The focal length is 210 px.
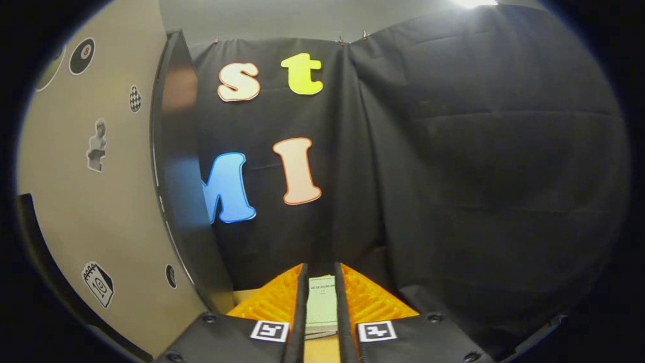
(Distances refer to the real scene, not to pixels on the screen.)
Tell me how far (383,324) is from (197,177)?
598 millimetres

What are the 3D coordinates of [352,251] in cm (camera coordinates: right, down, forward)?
(14.6, 39.0, 94.3)

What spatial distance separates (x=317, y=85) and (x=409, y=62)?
1.529ft

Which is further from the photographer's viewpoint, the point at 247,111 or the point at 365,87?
the point at 365,87

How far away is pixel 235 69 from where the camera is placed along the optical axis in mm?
748

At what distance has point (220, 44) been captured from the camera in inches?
27.63

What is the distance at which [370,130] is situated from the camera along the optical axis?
2.949 ft

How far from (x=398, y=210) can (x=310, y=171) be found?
0.425 m

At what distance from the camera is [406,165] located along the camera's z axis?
2.558ft

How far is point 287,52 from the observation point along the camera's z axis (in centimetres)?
86.8

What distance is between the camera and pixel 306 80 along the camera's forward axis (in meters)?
0.903

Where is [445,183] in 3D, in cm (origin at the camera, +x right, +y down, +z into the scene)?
(44.2, 1.0, 64.9)

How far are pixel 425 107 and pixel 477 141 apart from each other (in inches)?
10.07

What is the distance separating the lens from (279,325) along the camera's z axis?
0.227 feet

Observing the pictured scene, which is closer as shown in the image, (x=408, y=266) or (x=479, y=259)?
(x=479, y=259)

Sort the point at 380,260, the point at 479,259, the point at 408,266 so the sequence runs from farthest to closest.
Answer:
the point at 380,260 → the point at 408,266 → the point at 479,259

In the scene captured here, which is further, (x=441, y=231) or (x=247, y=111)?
(x=247, y=111)

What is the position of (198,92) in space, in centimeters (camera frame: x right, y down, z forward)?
(-51.4, -41.9, 66.7)

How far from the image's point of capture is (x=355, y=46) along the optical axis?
3.069 ft

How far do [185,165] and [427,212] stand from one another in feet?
2.646

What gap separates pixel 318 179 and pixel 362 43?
893 millimetres

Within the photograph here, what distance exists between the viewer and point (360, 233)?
3.075 feet

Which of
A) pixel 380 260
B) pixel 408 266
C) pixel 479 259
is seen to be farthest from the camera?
pixel 380 260
